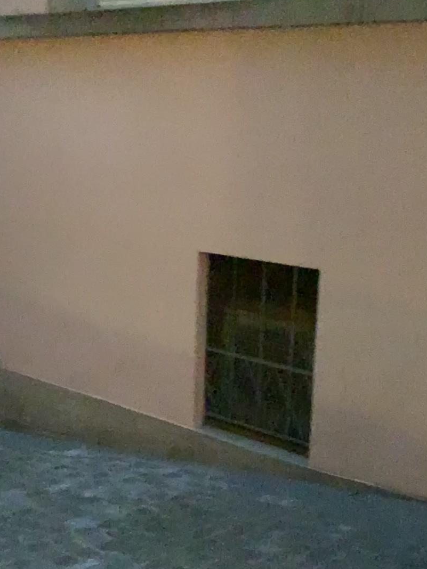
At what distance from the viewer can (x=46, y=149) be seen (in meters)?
5.00

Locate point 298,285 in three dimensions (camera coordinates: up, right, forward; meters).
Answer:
(-0.01, 0.40, 3.96)

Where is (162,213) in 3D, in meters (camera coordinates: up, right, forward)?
(0.36, -0.26, 4.43)

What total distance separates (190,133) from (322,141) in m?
0.79

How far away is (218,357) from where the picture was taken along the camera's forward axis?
14.6 ft

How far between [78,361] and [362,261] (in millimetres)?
2026

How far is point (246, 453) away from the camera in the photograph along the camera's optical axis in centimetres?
432

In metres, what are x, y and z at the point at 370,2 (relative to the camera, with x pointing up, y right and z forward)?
(1.16, 0.65, 3.51)

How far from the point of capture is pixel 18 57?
5.09 meters

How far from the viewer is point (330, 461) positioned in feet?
12.8

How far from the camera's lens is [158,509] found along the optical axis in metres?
3.77

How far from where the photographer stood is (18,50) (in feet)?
16.6

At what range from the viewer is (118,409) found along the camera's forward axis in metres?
4.81

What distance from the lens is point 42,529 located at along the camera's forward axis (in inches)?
142
